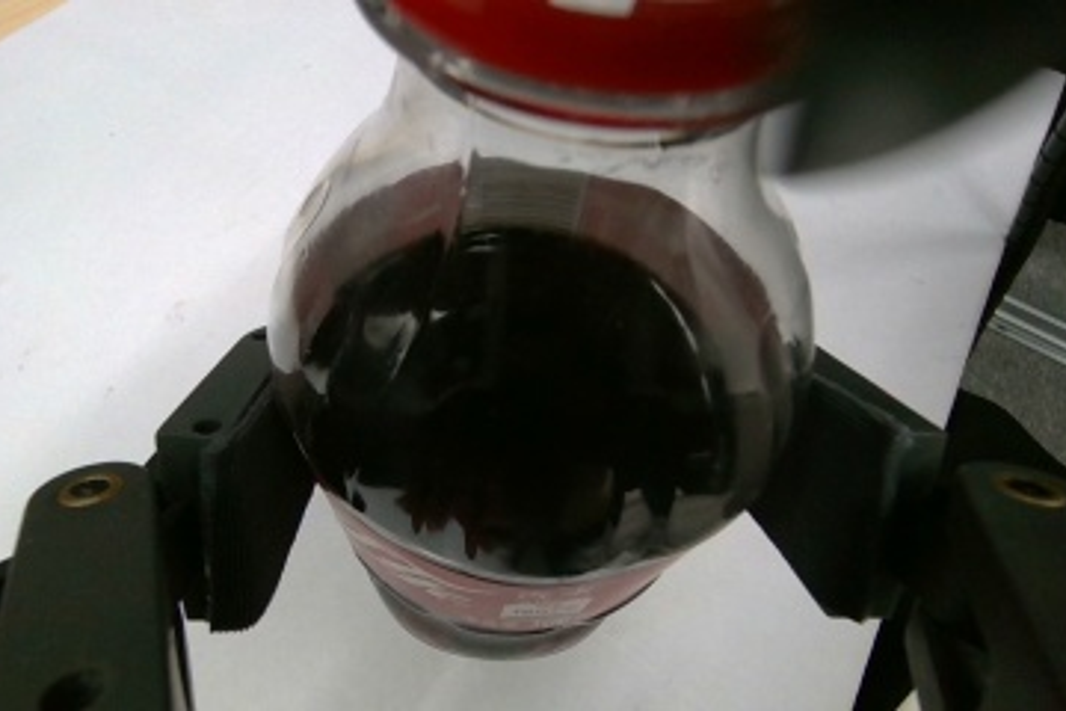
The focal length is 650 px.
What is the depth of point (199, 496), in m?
0.075
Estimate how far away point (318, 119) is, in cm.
32.5
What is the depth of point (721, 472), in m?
0.073
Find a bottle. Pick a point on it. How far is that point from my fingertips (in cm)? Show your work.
Where the fingertips would meet: pixel (525, 398), depth ≈ 11.4 cm
Bottle: pixel (543, 315), depth ≈ 6.4 cm
Forward = object depth − fingertip depth = 6.4 − 11.4 = -5.0 cm
Right of the fingertips ≈ -0.2 cm
Down from the fingertips ≈ -1.1 cm
Total distance = √(forward² + right² + down²) = √((-5.0)² + (-0.2)² + (-1.1)²) = 5.1 cm
